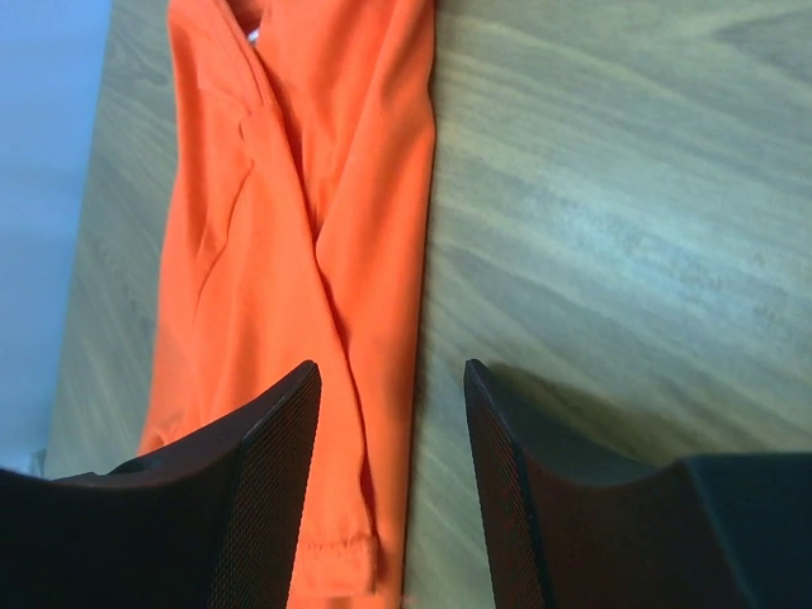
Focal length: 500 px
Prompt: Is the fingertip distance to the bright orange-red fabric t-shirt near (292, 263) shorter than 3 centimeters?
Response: no

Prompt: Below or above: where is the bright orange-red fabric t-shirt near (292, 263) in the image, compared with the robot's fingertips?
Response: above

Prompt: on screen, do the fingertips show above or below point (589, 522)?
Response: above

